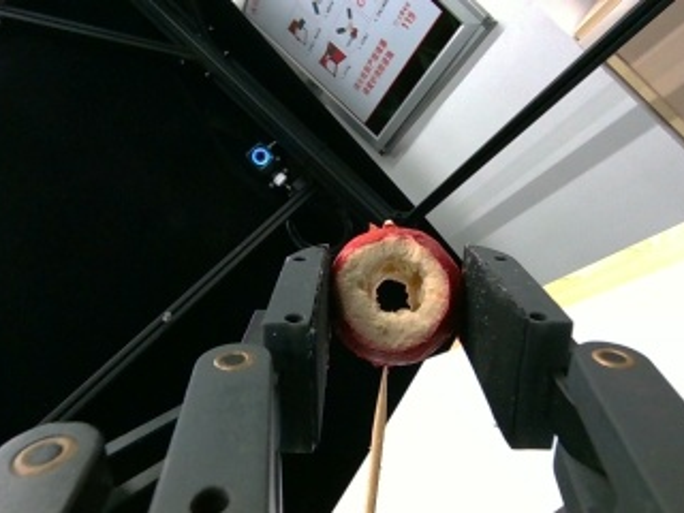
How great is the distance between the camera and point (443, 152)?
1656 millimetres

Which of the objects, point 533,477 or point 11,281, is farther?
point 11,281

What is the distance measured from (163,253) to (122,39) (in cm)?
71.3

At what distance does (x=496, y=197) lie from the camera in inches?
64.16

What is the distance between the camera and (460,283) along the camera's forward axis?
9.6cm

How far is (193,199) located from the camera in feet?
4.879

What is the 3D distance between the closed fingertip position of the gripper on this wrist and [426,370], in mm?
549

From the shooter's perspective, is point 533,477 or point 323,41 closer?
point 533,477

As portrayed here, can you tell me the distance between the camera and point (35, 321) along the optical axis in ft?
3.983

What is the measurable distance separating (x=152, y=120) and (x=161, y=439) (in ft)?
5.356

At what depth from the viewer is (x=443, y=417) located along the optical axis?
47.6 centimetres

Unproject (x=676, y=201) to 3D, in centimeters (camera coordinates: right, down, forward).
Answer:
(96.2, -15.7, 128.8)

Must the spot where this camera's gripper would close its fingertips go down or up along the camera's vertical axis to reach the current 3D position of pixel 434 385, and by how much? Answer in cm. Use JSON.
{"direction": "down", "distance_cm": 15.1}

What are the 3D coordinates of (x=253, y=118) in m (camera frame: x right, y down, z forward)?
(-0.297, -0.466, 1.579)

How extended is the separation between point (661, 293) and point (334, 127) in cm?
143.7

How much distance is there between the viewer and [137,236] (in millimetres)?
1380

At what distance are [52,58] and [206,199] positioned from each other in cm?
63.2

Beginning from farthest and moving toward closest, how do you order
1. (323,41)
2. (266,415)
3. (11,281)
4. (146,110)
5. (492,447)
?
(323,41)
(146,110)
(11,281)
(492,447)
(266,415)

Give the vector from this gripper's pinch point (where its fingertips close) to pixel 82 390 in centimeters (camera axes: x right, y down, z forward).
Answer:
(-64.7, 32.1, 104.5)

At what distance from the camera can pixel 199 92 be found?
161.9cm

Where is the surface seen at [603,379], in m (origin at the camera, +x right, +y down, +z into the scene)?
(0.035, 0.016, 0.060)

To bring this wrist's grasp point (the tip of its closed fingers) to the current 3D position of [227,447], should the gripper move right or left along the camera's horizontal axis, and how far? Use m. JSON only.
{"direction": "left", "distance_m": 0.026}

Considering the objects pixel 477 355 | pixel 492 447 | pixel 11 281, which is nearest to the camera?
pixel 477 355

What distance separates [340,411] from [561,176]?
101.7 centimetres

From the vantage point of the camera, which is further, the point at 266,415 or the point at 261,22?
the point at 261,22

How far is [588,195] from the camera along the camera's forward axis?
142.6 cm

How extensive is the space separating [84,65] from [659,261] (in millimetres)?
1668
